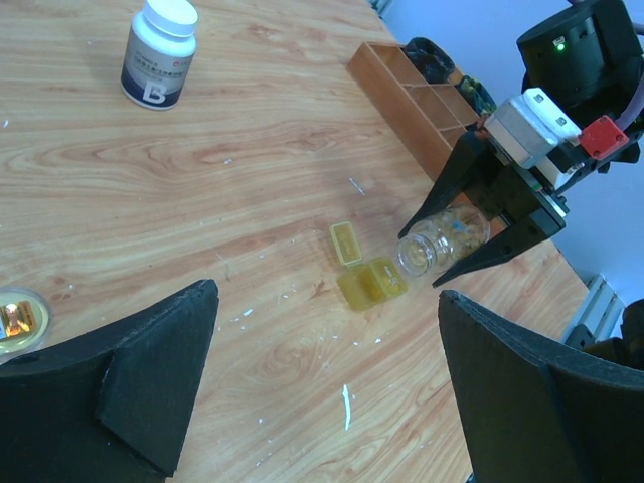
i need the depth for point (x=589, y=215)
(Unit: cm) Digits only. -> 71.4
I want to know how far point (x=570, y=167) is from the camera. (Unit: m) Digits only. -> 0.232
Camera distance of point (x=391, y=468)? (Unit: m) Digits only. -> 0.301
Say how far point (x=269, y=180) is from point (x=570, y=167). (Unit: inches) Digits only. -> 10.1
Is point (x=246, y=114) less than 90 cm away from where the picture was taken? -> yes
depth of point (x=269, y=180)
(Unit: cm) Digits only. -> 39.0
